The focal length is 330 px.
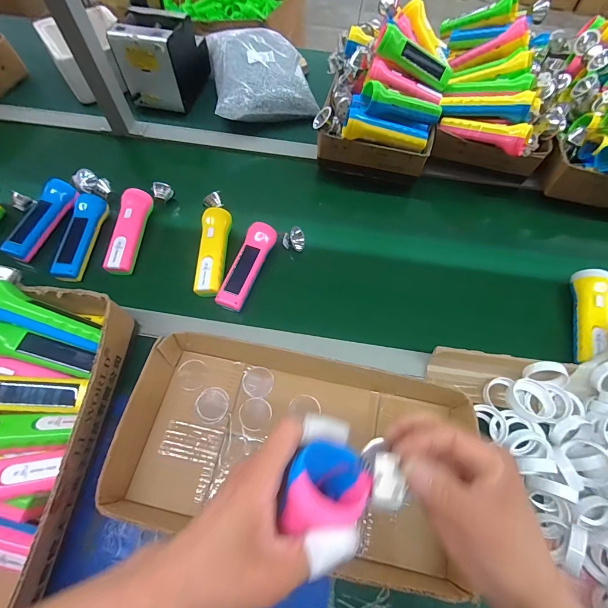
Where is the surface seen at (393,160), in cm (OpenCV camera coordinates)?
(17.2, -27.4, 64.1)

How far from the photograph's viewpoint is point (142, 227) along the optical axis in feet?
1.961

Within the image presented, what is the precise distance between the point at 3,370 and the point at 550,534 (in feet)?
2.393

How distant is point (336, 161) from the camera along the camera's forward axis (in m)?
0.668

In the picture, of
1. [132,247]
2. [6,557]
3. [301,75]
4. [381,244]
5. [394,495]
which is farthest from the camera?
[381,244]

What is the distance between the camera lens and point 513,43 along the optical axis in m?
0.660

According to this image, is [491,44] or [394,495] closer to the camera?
[394,495]

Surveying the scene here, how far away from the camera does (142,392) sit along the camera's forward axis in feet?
1.406

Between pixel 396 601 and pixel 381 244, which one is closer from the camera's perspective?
pixel 396 601

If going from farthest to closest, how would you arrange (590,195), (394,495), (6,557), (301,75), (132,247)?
(301,75), (590,195), (132,247), (6,557), (394,495)

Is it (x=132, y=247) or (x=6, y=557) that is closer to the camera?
(x=6, y=557)

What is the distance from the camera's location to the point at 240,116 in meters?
0.712

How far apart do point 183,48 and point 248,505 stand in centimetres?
85.3

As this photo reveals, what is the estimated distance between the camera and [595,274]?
0.543 metres

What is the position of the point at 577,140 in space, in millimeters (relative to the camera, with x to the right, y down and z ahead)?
(521, -311, 638)

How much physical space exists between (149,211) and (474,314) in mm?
651

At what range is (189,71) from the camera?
28.94 inches

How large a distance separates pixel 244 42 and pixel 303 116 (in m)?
0.220

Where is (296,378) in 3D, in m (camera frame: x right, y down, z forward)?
(-0.013, 0.119, 0.537)

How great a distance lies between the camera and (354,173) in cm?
68.5

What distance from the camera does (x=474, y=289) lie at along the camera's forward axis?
66.1 centimetres

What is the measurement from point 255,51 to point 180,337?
0.674m

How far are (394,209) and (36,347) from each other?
77.5 centimetres
